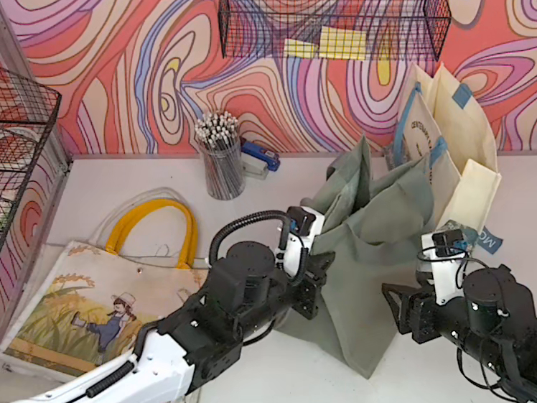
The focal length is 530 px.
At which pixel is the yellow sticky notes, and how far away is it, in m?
(332, 42), 0.934 m
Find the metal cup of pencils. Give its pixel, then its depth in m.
(218, 133), 1.014 m
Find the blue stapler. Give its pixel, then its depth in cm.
(270, 159), 118.9 cm
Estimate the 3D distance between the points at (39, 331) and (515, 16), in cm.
104.8
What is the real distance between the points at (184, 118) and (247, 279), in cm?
70.3
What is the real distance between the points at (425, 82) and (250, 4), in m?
0.380
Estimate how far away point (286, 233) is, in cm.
64.1
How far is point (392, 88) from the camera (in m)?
1.142
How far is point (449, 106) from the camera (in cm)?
106.4
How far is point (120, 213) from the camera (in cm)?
111.1
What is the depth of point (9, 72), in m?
0.834
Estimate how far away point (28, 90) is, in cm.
86.4
